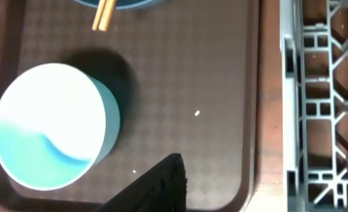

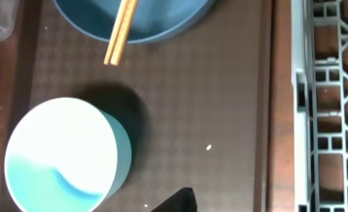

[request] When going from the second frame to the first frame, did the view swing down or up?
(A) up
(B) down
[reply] B
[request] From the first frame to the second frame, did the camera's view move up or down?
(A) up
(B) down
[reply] A
